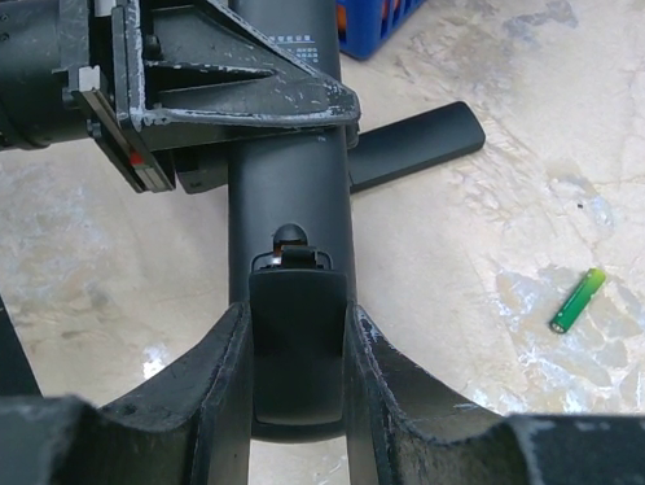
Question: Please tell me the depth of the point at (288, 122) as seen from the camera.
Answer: In this image, the depth of the point at (288, 122) is roughly 7.3 in.

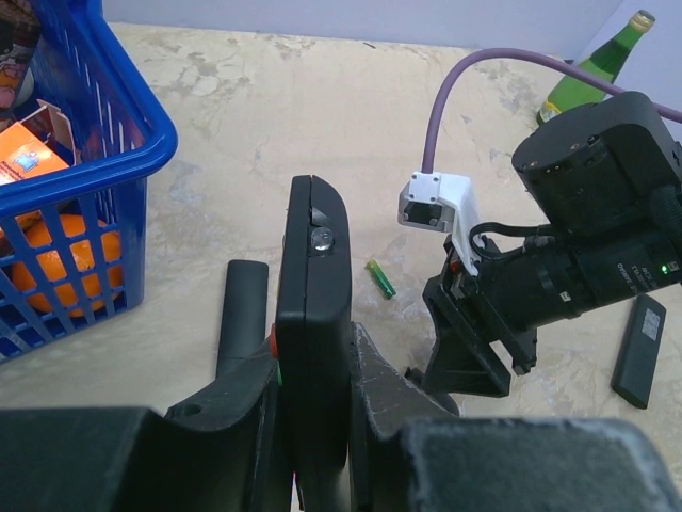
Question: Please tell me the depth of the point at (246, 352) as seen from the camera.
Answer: In this image, the depth of the point at (246, 352) is roughly 13.6 in.

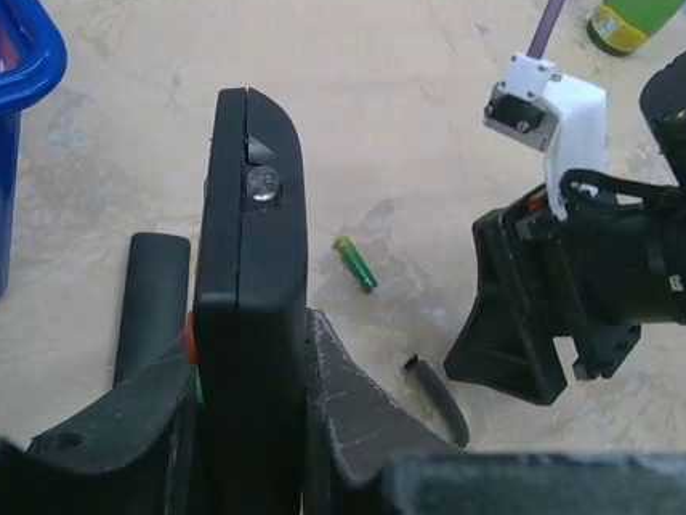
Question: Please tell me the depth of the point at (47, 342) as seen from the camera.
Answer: In this image, the depth of the point at (47, 342) is roughly 13.7 in.

